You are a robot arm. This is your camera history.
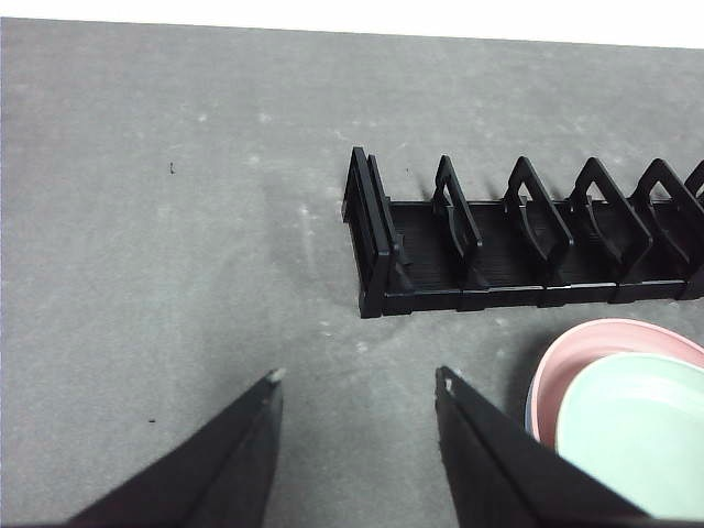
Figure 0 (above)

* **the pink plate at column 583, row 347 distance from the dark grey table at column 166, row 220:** 36.0cm
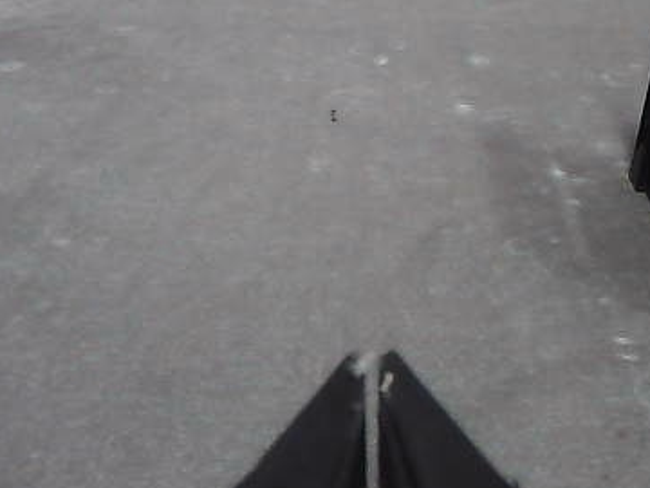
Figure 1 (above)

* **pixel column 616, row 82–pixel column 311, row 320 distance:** 28.9cm
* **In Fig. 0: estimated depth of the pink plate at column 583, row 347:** 39.1cm
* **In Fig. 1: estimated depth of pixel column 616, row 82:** 50.0cm
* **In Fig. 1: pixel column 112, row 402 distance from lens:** 29.4cm
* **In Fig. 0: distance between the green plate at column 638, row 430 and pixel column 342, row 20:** 60.1cm
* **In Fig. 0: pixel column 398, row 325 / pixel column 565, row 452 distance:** 14.9cm
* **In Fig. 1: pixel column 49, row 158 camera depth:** 43.6cm
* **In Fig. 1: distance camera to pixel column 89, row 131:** 46.1cm
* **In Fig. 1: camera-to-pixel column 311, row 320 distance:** 32.5cm
